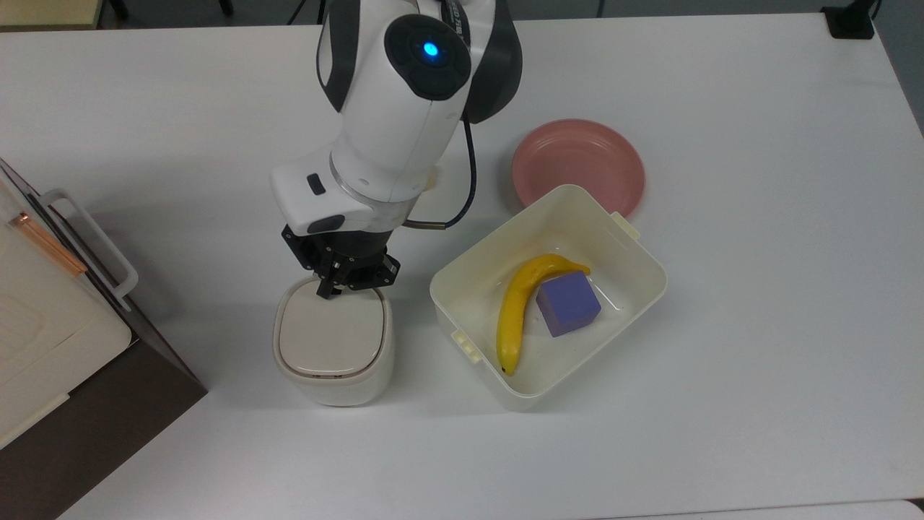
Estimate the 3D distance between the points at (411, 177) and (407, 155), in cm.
3.3
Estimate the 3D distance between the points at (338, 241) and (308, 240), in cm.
9.1
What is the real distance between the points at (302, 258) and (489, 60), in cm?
28.6
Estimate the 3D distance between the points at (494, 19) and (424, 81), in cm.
15.2
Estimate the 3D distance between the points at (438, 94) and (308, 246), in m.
0.286
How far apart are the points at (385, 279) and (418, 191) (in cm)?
15.1
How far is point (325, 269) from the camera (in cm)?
67.6
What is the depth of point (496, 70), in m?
0.558
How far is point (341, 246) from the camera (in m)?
0.603
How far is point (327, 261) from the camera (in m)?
0.663
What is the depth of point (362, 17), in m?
0.503
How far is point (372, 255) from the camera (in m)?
0.624
